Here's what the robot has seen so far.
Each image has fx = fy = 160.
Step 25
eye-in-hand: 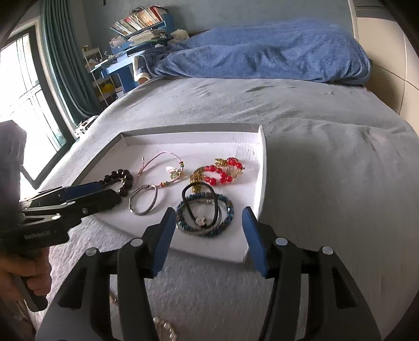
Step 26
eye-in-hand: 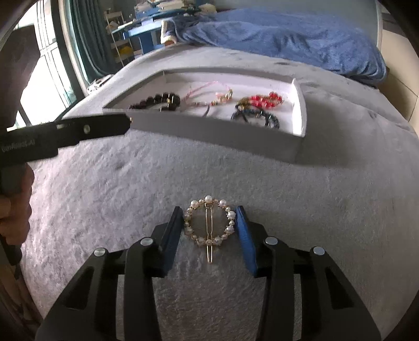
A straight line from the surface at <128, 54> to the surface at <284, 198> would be 234.3cm long.
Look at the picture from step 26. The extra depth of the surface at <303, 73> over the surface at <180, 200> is 23.7cm.
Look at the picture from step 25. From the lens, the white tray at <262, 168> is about 16.3cm away.
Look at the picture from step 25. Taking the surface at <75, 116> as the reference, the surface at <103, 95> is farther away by 29.5cm.
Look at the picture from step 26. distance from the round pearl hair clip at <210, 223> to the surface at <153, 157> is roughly 9.9cm
